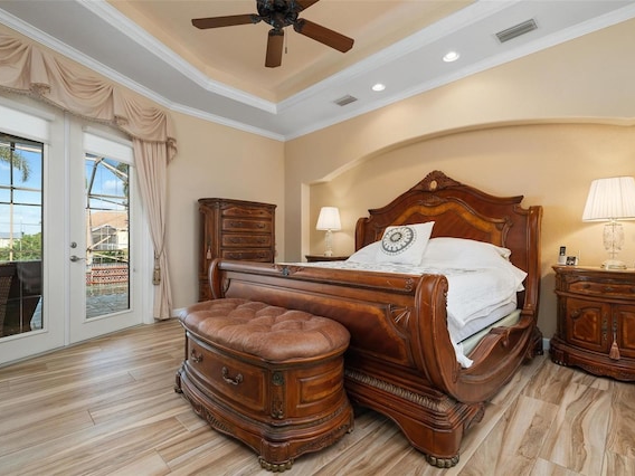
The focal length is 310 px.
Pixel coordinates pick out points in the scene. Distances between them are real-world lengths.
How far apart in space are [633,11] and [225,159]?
14.9ft

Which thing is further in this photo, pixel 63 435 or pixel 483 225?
pixel 483 225

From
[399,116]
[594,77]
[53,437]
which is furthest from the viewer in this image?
[399,116]

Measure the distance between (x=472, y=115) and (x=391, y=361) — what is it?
284 centimetres

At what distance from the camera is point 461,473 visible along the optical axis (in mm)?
1434

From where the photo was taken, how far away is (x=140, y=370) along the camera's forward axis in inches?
99.7

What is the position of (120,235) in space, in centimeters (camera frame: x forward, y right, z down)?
(370, -236, -3)

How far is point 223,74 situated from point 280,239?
266 centimetres

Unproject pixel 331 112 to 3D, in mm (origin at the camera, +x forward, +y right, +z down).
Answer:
(4478, 200, -1809)

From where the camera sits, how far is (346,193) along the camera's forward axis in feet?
15.9

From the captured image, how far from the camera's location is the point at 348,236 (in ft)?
15.7

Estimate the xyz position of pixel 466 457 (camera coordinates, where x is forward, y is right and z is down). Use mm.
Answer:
(1540, 733, 1080)

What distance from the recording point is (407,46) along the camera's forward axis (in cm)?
306

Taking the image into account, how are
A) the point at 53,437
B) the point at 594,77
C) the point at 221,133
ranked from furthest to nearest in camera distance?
1. the point at 221,133
2. the point at 594,77
3. the point at 53,437

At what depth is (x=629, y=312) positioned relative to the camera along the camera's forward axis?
233 centimetres

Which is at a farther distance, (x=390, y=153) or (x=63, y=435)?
(x=390, y=153)

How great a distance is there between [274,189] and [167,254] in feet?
6.88

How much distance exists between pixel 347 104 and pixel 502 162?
2.06 m

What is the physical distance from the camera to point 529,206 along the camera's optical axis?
316 centimetres

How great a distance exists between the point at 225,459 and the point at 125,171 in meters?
3.49

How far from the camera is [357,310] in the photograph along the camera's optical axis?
1747mm

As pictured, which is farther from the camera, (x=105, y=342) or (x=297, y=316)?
(x=105, y=342)

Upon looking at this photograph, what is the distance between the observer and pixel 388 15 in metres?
3.14
